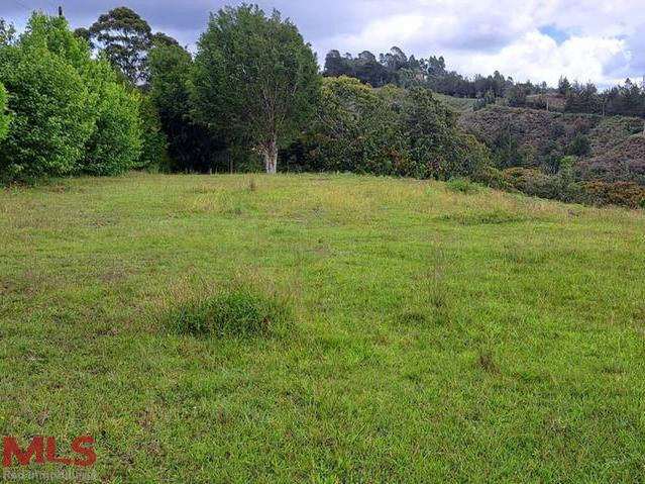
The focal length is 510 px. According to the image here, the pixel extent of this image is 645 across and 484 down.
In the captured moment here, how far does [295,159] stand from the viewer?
3356cm

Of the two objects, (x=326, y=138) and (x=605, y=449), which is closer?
(x=605, y=449)

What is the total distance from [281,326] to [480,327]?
1.85 metres

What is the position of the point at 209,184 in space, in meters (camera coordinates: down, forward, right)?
(-2.01, 17.88, -3.94)

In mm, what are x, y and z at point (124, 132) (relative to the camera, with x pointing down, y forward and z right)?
(-4683, 22031, -8498)

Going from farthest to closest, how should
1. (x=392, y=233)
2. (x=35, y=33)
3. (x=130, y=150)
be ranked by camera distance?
(x=130, y=150) > (x=35, y=33) > (x=392, y=233)

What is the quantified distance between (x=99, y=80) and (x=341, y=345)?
65.8 ft

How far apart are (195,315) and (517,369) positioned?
2.74 m

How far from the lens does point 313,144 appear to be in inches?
1262

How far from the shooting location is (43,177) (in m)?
17.4

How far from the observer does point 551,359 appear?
4.07 metres

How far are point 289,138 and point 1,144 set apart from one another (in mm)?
16337

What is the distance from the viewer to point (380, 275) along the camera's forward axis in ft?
21.1

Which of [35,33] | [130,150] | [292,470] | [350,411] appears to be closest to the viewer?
[292,470]

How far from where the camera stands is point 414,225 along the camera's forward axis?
34.8 ft

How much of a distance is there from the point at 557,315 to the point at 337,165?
25.8 m

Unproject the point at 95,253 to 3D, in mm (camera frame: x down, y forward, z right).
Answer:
(162, 7465, -3306)

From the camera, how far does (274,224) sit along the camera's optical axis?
10.4 metres

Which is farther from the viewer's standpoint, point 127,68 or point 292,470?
point 127,68

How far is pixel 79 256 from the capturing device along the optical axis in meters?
7.21

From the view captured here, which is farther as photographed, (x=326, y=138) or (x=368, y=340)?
(x=326, y=138)

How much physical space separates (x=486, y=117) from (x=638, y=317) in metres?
65.7

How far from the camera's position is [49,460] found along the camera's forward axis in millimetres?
2783
